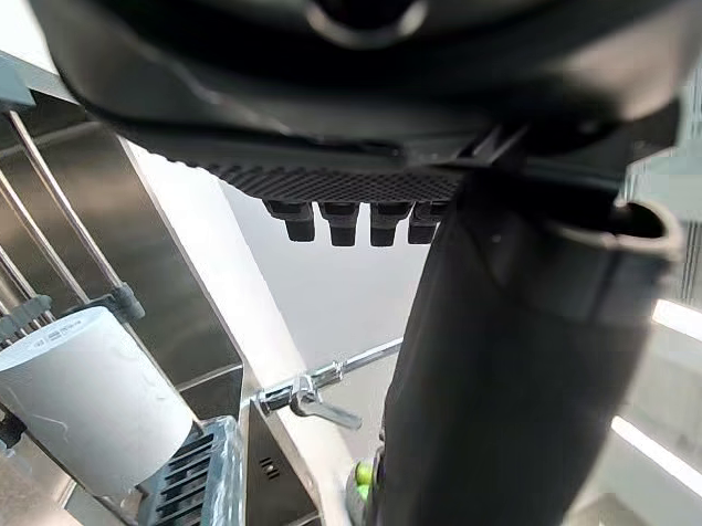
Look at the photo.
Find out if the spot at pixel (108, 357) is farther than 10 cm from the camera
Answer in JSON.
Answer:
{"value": true}
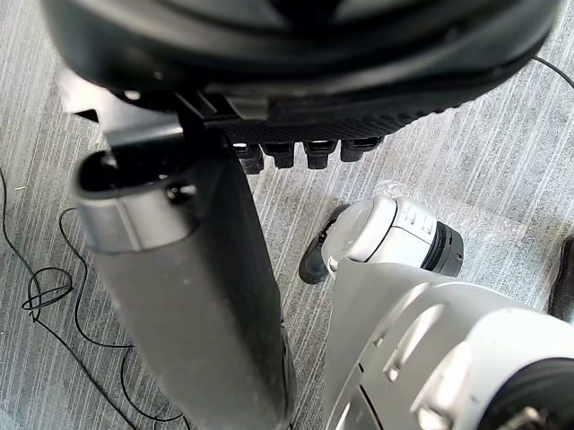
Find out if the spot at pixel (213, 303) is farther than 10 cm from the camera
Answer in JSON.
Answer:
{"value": false}
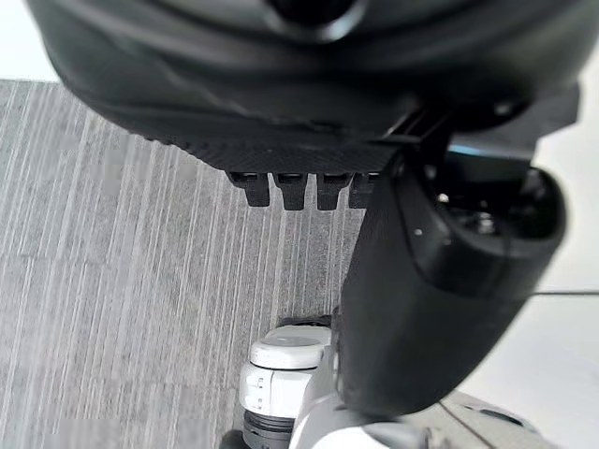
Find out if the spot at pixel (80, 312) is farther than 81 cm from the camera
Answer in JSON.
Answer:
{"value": false}
